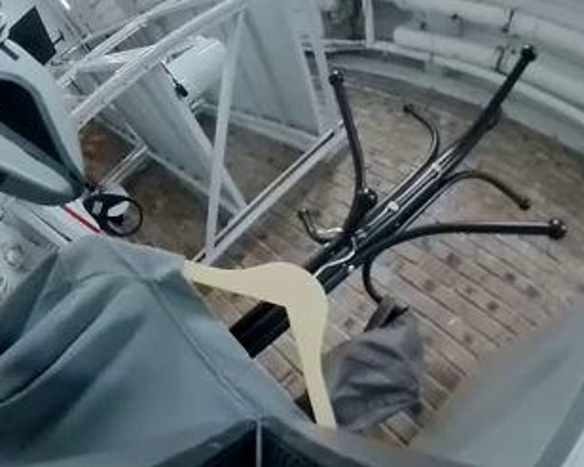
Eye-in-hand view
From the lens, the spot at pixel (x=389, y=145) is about 1156 millimetres away.
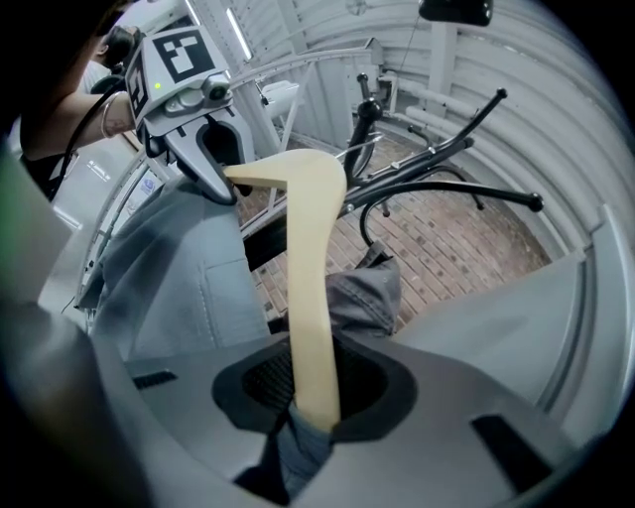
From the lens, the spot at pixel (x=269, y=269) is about 764 millimetres away.
